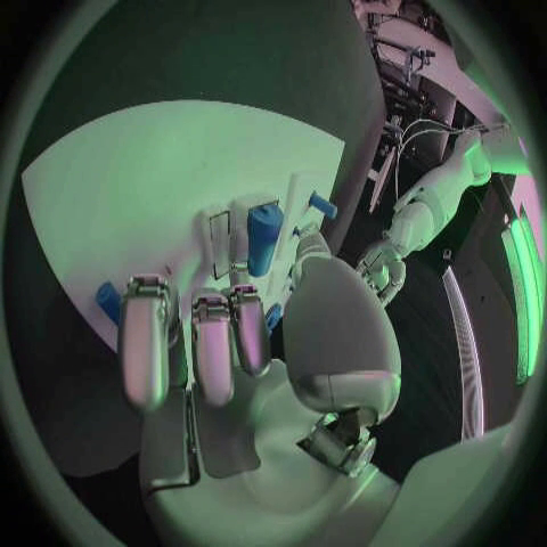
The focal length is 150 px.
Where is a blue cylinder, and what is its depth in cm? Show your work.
Pixel: (264, 222)
Edges: (248, 240), (276, 240)
Size in the image = 276 - 248 = 28 px
True size: about 2.5 cm
Depth = focal length * true size / size in the image = 150 * 2.5 / 28 = 13.4 cm
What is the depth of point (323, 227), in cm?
35.9
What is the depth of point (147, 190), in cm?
7.4
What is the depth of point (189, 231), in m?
0.112
